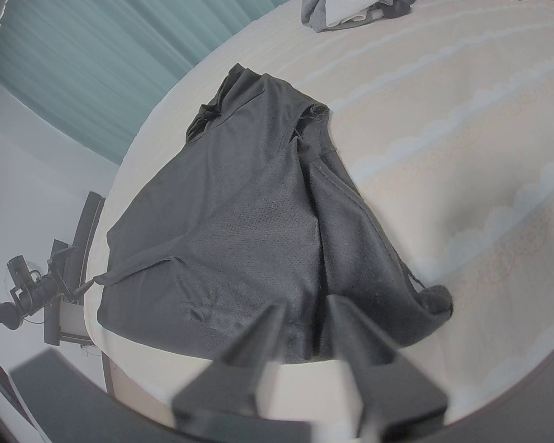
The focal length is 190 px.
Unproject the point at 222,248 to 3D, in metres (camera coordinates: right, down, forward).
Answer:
(-0.044, 0.022, 0.150)

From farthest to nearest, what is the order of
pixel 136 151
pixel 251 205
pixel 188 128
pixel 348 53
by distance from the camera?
pixel 136 151 → pixel 188 128 → pixel 348 53 → pixel 251 205

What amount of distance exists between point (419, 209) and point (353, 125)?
0.086 meters

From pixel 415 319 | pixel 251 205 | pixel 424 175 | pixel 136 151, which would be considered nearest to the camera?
pixel 415 319

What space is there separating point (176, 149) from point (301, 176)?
329mm

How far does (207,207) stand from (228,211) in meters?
0.050

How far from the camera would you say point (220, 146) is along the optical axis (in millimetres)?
226

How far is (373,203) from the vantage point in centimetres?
10.6

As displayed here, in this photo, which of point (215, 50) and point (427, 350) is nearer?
point (427, 350)

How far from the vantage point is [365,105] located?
12.9cm

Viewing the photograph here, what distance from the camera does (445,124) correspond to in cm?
8.6

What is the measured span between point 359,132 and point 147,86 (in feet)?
6.334

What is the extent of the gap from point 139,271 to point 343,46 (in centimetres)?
43.6

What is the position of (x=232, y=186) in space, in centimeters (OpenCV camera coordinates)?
(-4.4, -3.3, 17.9)

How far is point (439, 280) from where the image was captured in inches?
2.85

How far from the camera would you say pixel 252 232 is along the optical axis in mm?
138

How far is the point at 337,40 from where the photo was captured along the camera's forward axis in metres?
0.186

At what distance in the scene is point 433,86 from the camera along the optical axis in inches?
3.77

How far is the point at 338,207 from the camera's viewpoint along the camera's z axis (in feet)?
0.312

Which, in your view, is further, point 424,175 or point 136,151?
point 136,151

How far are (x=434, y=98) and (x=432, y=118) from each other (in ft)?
0.078

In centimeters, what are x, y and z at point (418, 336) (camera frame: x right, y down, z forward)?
(6.1, 5.4, 6.2)
